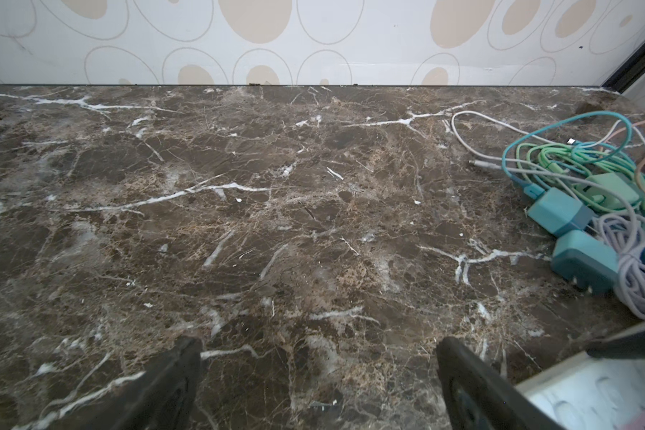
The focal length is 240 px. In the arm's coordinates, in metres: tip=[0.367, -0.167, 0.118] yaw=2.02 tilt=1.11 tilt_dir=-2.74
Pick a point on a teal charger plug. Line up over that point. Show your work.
Teal charger plug: pixel (561, 214)
Spot straight below the gripper: (302, 380)
Offset right in the image: about 0.280 m
Offset up in the image: about 0.140 m
Image right, in the arm's axes = (cos(yaw), sin(yaw)) = (cos(2.02), sin(2.02)) = (-0.434, 0.901)
Image up, in the arm's axes = (-sin(yaw), cos(yaw)) = (-0.901, -0.434)
Move = offset right * image right + offset up * image up = 0.280 * (-0.434, 0.901) + 0.140 * (-0.901, -0.434) = (-0.248, 0.192) m
Target = tip + move = (0.367, -0.167) + (-0.248, 0.192) = (0.119, 0.025) m
Distance to move = sqrt((-0.248)^2 + 0.192^2) = 0.314 m
Lined up before the move (within 0.02 m)? 0.314 >= 0.02, so no
